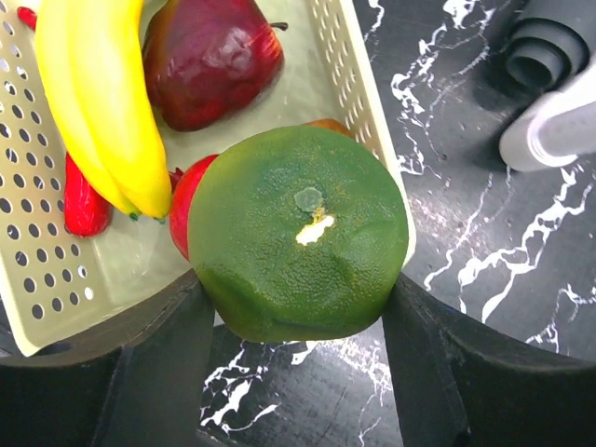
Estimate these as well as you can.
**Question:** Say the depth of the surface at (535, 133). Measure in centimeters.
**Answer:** 22.9 cm

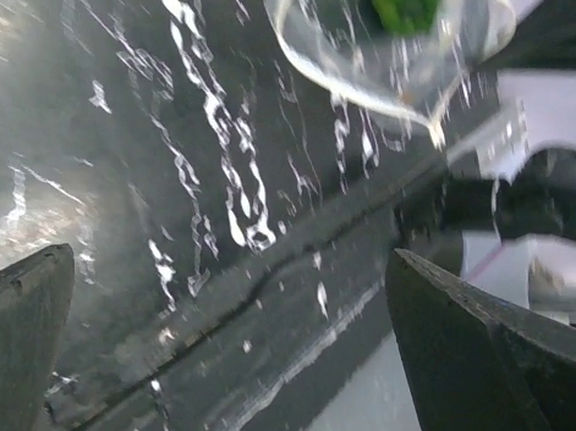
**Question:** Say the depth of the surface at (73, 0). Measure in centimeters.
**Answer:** 26.0 cm

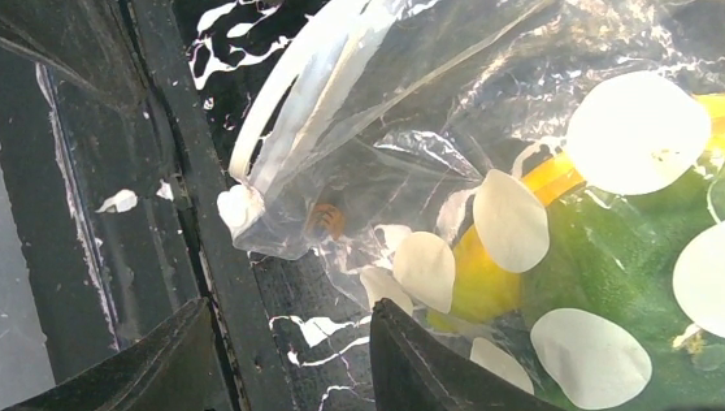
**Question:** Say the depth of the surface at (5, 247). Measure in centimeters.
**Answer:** 34.3 cm

